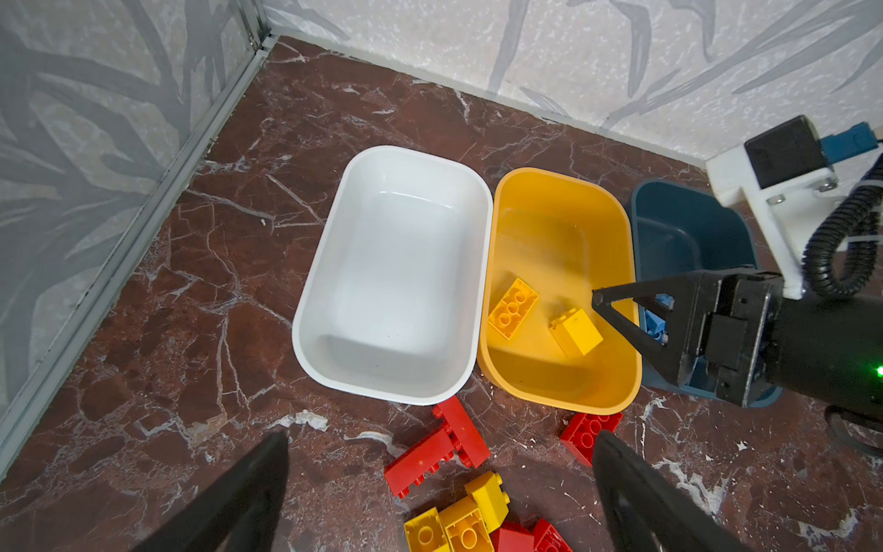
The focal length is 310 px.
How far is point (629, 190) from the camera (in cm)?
47.1
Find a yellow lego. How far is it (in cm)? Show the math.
Location: (575, 332)
Edges: (559, 344), (591, 322)
Apparent size = sqrt((591 - 559)^2 + (344 - 322)^2) = 39 px
Physical size: about 4.2 cm
Distance = focal length * physical size / apparent size = 310 * 4.2 / 39 = 33.4 cm
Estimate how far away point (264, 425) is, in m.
0.294
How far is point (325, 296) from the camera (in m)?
0.320
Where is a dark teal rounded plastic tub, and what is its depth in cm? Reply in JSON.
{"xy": [688, 234], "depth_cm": 44.6}
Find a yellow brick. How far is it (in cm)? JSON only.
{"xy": [492, 501], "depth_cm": 27.5}
